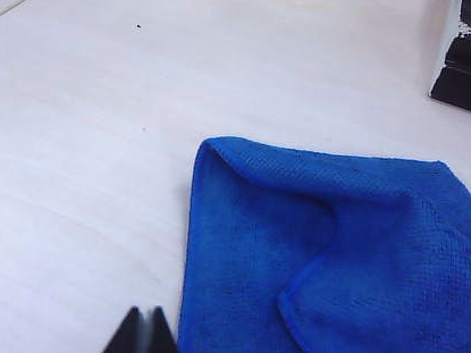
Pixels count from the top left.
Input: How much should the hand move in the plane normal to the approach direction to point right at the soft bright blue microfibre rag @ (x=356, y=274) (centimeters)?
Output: right by 8.1 and down by 10.1
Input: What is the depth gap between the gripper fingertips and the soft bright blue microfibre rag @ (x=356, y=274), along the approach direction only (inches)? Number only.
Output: 3.9
